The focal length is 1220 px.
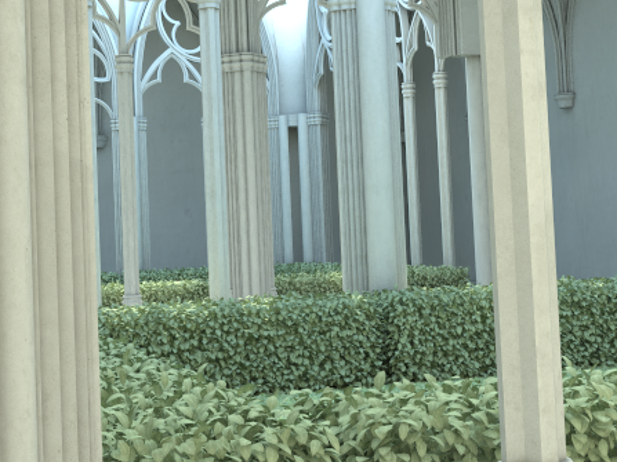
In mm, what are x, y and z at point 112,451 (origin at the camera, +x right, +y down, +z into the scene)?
(-594, 667, 3739)

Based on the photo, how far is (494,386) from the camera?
490cm

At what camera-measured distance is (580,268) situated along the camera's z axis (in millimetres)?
23946

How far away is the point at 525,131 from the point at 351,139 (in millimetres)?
8919

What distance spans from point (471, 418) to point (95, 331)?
1582mm

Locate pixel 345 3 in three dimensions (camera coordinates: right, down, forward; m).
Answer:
(0.38, -2.35, 12.53)

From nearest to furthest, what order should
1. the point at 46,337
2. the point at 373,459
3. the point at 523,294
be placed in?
the point at 46,337, the point at 523,294, the point at 373,459

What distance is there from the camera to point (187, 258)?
29.7 metres

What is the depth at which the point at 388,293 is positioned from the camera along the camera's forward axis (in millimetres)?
11960

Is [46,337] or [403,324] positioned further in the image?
[403,324]

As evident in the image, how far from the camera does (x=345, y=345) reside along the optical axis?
11.5 metres

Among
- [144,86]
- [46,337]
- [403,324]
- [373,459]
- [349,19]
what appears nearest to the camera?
[46,337]

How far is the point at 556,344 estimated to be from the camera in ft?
12.4

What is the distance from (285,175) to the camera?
25.9m

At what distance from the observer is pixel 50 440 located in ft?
10.4

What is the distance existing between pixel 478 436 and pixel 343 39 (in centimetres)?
885

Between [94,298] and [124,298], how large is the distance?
43.7 ft

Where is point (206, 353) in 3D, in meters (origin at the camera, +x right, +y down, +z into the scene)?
(-0.92, 1.10, 11.10)

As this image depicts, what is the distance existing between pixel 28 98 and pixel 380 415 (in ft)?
5.29

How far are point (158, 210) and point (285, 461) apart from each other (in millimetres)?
25797

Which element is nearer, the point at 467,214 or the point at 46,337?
the point at 46,337

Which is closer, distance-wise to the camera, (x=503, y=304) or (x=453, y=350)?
(x=503, y=304)

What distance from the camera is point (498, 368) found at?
374 centimetres
